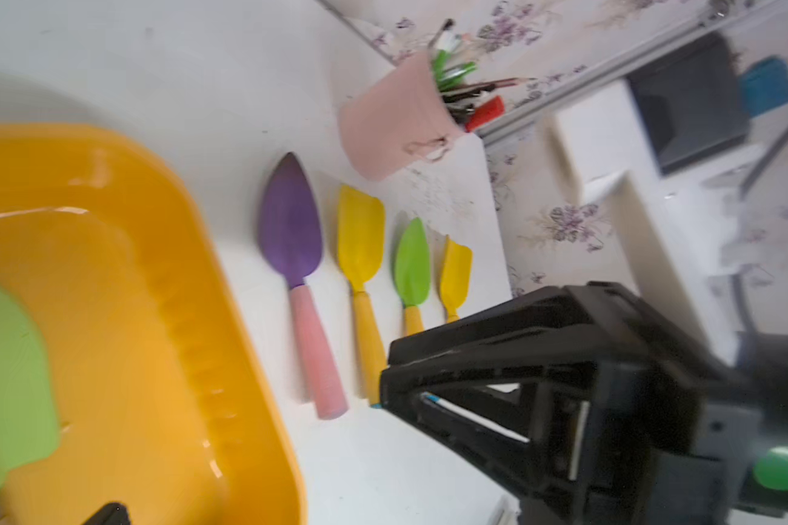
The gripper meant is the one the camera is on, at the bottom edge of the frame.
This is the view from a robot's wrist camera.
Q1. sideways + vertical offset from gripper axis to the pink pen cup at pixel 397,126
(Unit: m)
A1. 0.066 right, 0.042 up

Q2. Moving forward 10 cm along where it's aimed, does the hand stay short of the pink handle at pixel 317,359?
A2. Yes.

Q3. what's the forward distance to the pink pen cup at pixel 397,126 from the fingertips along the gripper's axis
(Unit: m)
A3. 0.378

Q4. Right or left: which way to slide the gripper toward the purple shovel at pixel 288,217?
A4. left

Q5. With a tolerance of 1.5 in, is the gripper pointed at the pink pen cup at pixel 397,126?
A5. No.

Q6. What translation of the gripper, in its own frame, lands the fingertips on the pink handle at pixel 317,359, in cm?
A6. 1.3 left, 10.4 down, 20.5 forward

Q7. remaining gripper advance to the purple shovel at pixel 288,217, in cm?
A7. 28.5

